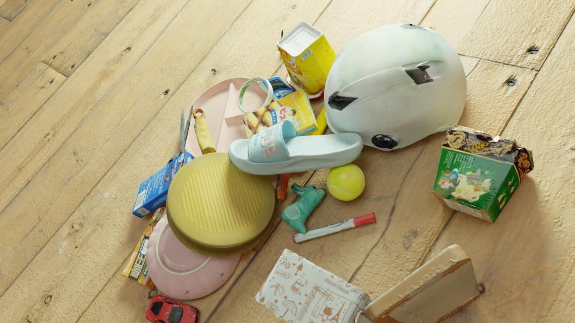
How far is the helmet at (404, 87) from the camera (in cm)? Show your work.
Endpoints: (324, 87), (466, 87)
Actual size ≈ 24.9 cm
Size in the image = 466 - 324 = 142 px
Focal length ≈ 410 px
Distance = focal length × actual size / size in the image = 410 × 24.9 / 142 = 71.9 cm
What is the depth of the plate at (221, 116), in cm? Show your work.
Endpoints: (192, 102), (263, 102)
Actual size ≈ 16.0 cm
Size in the image = 263 - 192 = 71 px
Distance = focal length × actual size / size in the image = 410 × 16.0 / 71 = 92.4 cm
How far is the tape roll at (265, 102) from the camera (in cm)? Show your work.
Endpoints: (251, 78), (251, 113)
Actual size ≈ 7.5 cm
Size in the image = 113 - 78 = 35 px
Distance = focal length × actual size / size in the image = 410 × 7.5 / 35 = 87.9 cm
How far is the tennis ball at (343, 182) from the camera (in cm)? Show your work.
Endpoints: (326, 182), (365, 182)
Actual size ≈ 6.7 cm
Size in the image = 365 - 326 = 39 px
Distance = focal length × actual size / size in the image = 410 × 6.7 / 39 = 70.4 cm
